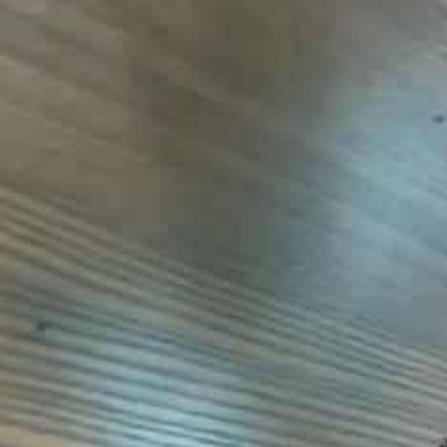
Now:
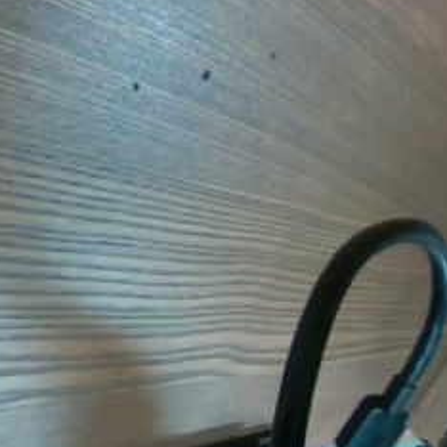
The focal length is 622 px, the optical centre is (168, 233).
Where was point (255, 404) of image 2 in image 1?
out of view
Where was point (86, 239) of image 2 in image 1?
[384, 402]
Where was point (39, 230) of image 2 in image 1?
[347, 387]
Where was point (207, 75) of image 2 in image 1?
out of view
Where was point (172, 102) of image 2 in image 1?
out of view
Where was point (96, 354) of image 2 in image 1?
out of view
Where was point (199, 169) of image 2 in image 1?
out of view
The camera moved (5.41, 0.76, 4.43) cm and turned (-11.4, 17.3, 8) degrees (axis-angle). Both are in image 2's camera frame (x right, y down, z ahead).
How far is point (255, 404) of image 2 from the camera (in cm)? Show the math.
Match in image 1: out of view, so can't triangulate
Estimated depth ≈ 52.9 cm
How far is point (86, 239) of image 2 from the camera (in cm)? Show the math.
Match in image 1: (384, 402)
Lens distortion: small
Corrected for the turn = (384, 402) rotated by (11.4, -17.3, -8) degrees = (196, 252)
Parallax in x = 196 − 86 = 110 px
Pixels from centre = 196 − 168 = 28 px
Depth = (focal length × move right − pixels from centre × move ahead) ÷ parallax = (622 × 5.41 − 28 × 4.43) ÷ 110 = (3365.02 − 124.04) ÷ 110 = 3240.98 ÷ 110 = 29.5 cm
